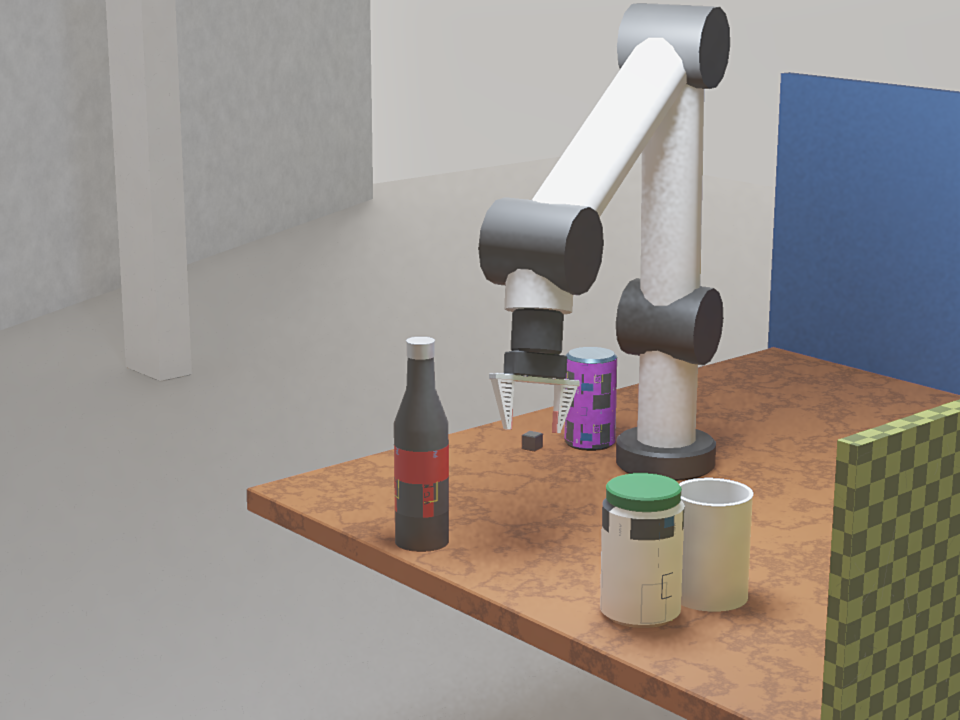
[INFO] measured depth of the bottle located at (421,456) (feet): 6
[INFO] the jar located at (642,550) ↔ the bottle located at (421,456) distance (feet): 1
[INFO] the jar located at (642,550) compared to the cube located at (532,441), nearer: jar
[INFO] sensor-to-can located at (592,399) distance (feet): 7
[INFO] camera proximity the spot at (651,328) vs the spot at (719,576): spot at (719,576)
[INFO] the spot at (88,517) depth estimate (feet): 12
